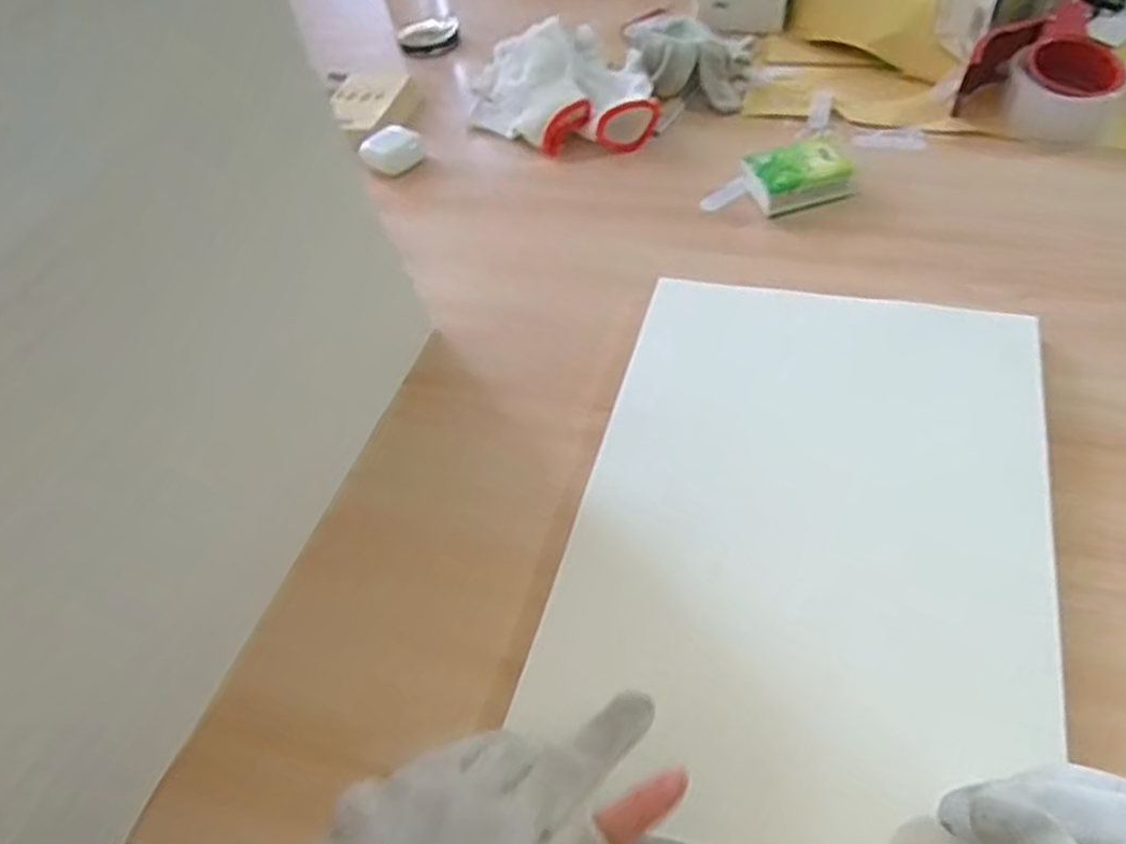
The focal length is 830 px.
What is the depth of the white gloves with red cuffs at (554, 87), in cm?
75.9
